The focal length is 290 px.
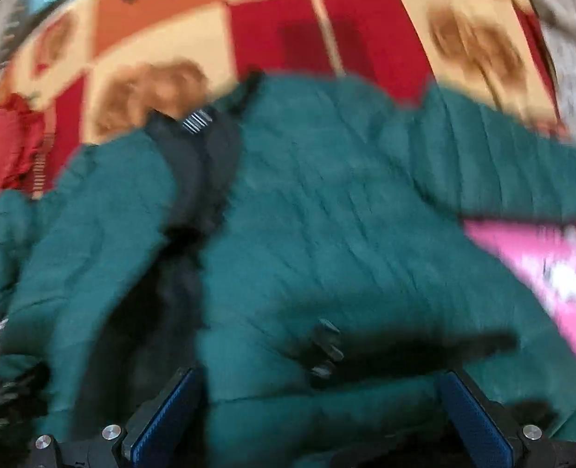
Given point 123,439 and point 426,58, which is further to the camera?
point 426,58

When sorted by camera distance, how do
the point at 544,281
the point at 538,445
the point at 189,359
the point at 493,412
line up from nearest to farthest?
the point at 538,445, the point at 493,412, the point at 189,359, the point at 544,281

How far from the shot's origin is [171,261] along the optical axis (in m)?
0.199

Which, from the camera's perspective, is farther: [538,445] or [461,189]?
[461,189]

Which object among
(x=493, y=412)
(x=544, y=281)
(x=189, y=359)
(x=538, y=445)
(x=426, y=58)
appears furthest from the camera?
(x=426, y=58)

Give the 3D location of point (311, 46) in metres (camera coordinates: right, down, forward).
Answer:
(0.024, -0.268, 0.343)

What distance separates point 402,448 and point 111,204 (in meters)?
0.324

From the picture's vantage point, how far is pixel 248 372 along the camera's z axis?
0.117m

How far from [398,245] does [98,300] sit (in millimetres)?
214

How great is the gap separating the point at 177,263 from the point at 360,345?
0.452 ft

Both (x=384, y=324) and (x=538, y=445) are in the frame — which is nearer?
(x=538, y=445)

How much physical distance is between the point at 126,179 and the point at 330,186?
0.229 metres

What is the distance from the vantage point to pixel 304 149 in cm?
27.8

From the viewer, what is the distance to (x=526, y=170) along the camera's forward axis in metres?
0.230

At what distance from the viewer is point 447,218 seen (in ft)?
0.750

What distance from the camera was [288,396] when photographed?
0.349 feet

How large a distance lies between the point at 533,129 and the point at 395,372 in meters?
0.381

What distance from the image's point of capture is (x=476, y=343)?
0.380 feet

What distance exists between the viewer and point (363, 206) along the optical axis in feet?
0.784

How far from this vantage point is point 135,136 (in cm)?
33.9

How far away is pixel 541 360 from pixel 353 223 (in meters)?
0.169

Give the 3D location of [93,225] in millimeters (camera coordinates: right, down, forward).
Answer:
(-203, -19, 251)

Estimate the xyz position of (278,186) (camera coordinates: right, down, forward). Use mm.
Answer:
(-9, -43, 261)
